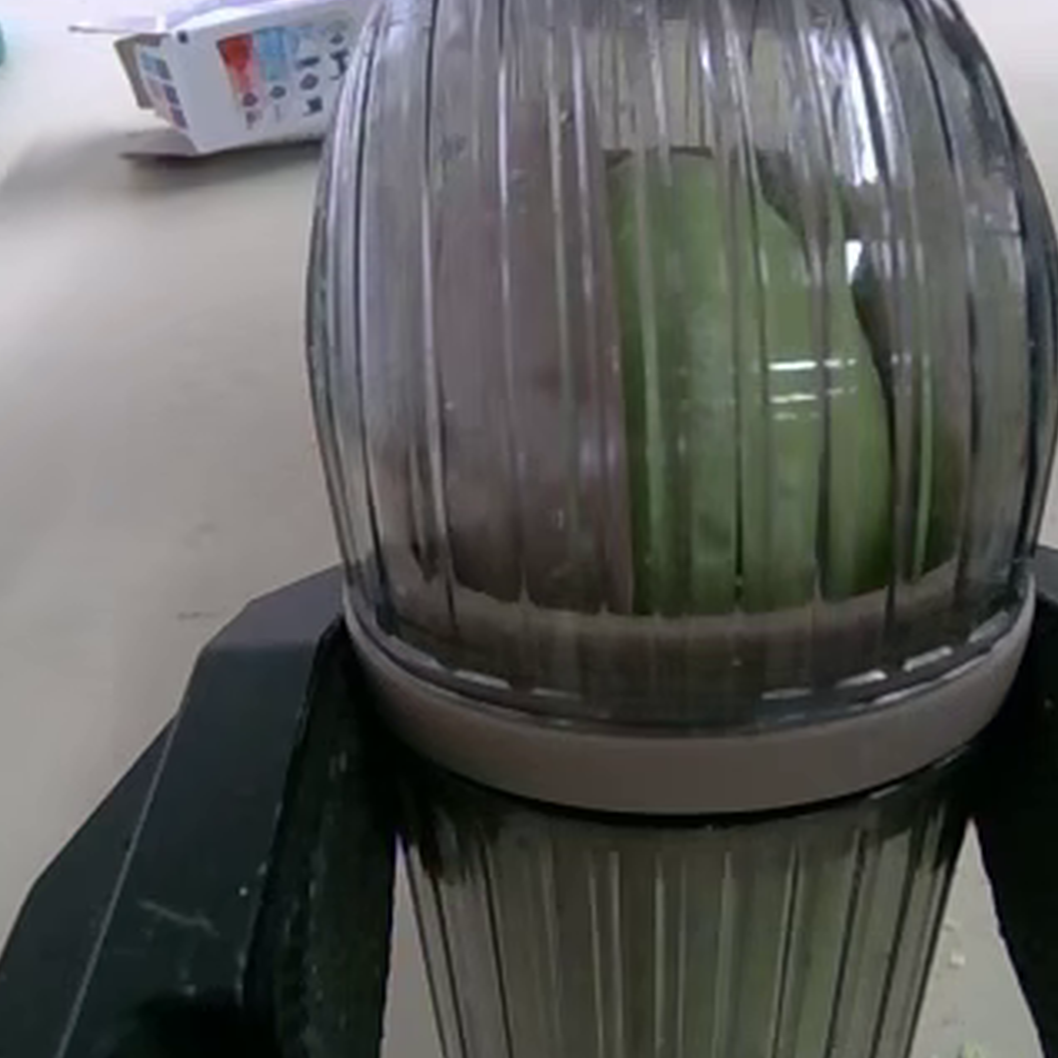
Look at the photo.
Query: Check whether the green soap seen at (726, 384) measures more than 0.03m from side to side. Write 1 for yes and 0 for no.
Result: 0
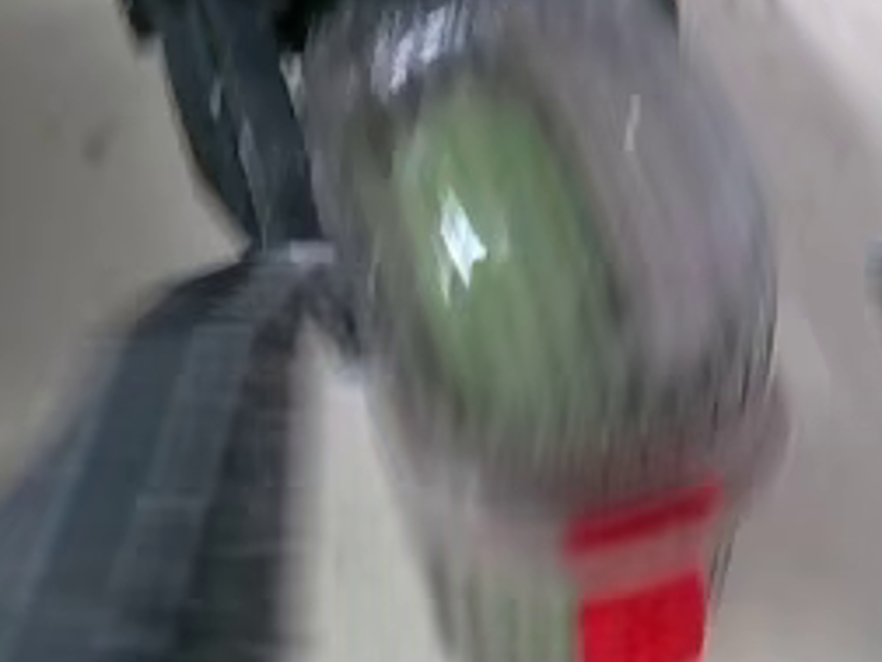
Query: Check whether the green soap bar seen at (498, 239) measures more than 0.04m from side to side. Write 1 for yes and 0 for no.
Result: 0
